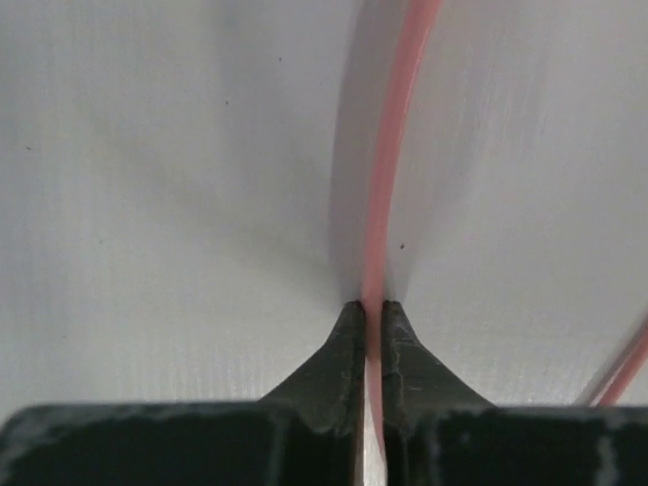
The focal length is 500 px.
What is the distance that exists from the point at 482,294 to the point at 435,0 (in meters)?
0.08

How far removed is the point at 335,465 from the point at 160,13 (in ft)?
0.37

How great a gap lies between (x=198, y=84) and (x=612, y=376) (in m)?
0.16

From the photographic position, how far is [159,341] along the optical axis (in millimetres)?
157

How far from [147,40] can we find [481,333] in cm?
12.3

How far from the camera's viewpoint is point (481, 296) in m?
0.15

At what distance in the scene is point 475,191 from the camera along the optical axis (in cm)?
13.6

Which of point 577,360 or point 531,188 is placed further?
point 577,360

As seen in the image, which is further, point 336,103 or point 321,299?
point 321,299

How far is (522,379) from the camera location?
16.0 cm

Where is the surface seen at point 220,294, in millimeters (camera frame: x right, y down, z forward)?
(-30, 15, 150)

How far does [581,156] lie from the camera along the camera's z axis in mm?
131

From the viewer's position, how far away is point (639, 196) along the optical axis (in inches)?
5.29

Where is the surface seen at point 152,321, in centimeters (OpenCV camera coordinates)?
(-5.1, 2.4, 15.5)

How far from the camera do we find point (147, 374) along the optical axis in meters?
0.16

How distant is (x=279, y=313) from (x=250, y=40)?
7.6 cm

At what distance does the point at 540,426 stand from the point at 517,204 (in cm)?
11.5

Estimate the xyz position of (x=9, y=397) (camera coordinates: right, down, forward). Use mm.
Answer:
(-98, 49, 167)

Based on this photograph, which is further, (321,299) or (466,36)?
(321,299)

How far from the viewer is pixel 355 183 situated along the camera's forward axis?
5.36 inches

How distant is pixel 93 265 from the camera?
0.485 feet
